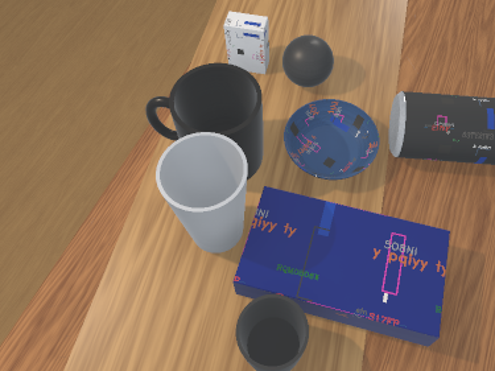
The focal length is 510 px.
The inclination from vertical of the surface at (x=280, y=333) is 90°.
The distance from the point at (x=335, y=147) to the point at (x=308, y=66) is 0.09 m.
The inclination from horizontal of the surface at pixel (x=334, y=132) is 2°.
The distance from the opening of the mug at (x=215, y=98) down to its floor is 0.09 m.
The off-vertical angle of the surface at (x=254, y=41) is 0°.
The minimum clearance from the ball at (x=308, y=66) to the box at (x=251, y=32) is 0.02 m.
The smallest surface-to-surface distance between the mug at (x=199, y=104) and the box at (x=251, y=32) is 0.07 m.
